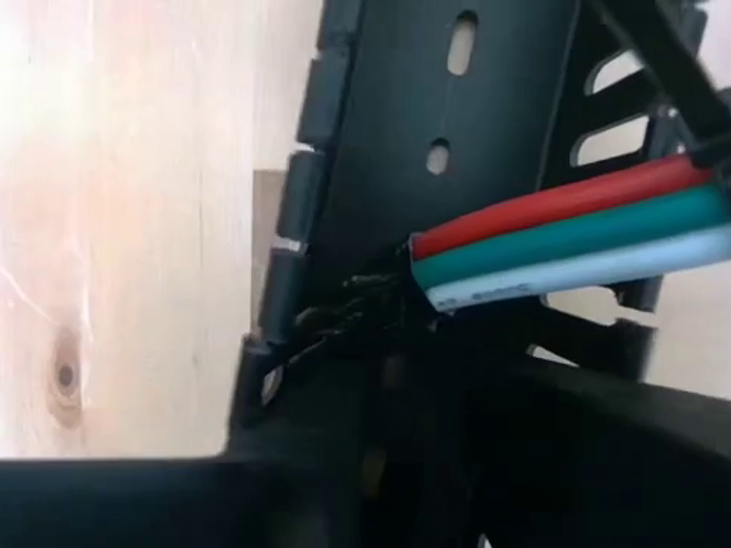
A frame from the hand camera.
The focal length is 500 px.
Measured from the camera, the closer of pixel column 177, row 64 and pixel column 715, row 151 is pixel column 715, row 151.
Of the two, the thin black ziptie @ column 728, row 152 and pixel column 486, row 285, the one nearest the camera is the thin black ziptie @ column 728, row 152.
From where the picture was taken, pixel column 288, row 61 is about 12 centimeters away.
Seen from the camera, pixel column 44, row 286 lies at a depth of 13 centimeters.
Measured point to point, the thin black ziptie @ column 728, row 152 and pixel column 288, row 61 are 9 centimeters apart.
